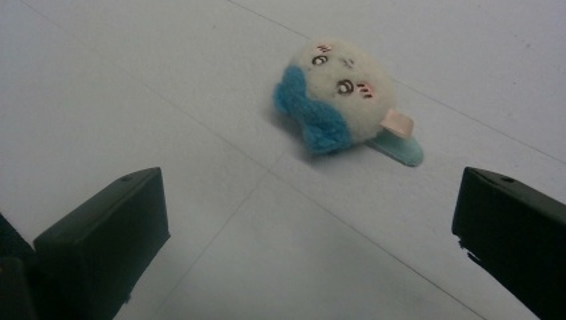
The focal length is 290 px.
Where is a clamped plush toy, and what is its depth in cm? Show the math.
Location: (335, 94)
Edges: (307, 146), (391, 84)
Apparent size = sqrt((391 - 307)^2 + (146 - 84)^2) = 104 px
Real size ≈ 5.1 cm
Distance from the camera = focal length * real size / apparent size = 290 * 5.1 / 104 = 14.2 cm
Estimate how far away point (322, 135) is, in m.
0.145
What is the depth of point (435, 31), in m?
0.192
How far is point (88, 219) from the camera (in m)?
0.062
